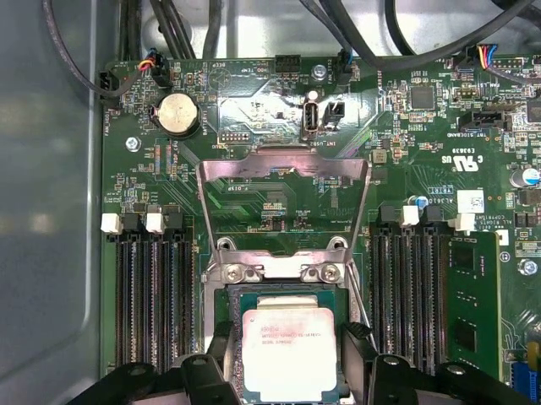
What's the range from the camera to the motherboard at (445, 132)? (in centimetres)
16.7cm
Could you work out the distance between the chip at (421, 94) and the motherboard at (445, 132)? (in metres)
0.023m
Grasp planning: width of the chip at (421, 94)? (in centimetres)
1.1cm
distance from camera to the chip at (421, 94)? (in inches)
6.6in
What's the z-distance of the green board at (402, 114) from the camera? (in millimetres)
168mm
